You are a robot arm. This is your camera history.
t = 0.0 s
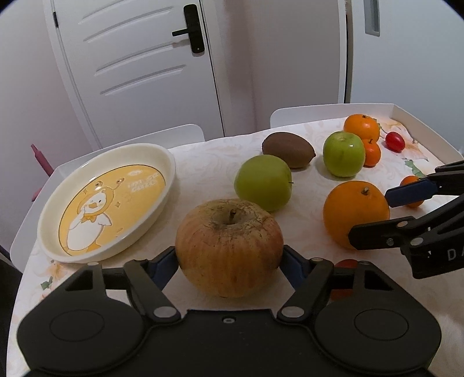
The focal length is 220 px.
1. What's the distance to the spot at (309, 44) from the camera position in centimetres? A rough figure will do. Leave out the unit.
39
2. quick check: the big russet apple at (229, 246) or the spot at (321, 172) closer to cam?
big russet apple at (229, 246)
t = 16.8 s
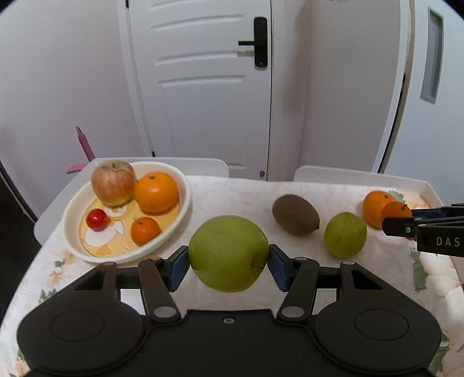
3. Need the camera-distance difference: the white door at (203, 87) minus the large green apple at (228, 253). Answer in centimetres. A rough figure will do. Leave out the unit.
93
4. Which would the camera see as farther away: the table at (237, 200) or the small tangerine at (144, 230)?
table
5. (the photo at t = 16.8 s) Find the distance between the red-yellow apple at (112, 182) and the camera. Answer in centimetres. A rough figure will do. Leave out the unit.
27
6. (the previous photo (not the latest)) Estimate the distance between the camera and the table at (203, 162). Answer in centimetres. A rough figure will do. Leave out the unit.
29
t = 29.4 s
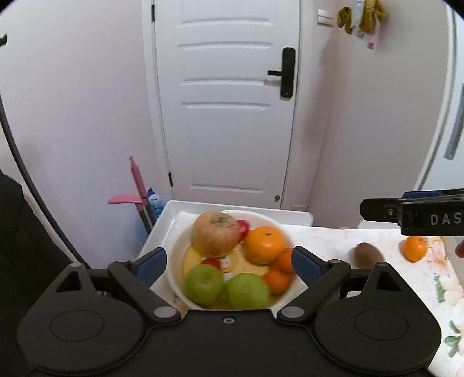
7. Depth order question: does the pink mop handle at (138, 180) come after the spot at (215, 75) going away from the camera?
no
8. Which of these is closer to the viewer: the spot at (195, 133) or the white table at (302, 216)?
white table at (302, 216)
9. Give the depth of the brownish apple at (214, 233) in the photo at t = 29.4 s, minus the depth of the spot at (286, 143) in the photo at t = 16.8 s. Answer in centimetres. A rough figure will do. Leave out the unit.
-91
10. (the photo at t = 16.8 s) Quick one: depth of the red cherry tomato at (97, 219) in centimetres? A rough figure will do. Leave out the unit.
26
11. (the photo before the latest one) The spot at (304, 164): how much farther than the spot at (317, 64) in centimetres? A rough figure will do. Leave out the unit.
36
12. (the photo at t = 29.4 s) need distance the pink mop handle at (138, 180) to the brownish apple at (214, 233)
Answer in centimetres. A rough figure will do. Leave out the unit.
30
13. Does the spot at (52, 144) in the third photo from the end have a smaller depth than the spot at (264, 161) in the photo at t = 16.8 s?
yes
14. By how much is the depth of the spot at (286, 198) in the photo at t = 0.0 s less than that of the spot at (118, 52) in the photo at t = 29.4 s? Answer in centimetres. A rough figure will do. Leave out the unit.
52
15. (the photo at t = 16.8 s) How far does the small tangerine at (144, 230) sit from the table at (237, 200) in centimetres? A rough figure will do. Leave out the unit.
14
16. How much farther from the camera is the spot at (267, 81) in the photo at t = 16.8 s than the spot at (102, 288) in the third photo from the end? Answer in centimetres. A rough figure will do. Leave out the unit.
92
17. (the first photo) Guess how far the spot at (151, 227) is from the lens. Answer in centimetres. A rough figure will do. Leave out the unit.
22
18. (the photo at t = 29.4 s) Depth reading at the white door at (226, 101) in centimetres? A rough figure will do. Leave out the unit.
109
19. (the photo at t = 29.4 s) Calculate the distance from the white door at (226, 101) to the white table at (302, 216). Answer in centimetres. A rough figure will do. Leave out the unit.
92
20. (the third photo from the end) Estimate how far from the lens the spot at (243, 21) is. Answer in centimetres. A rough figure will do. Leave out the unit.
80
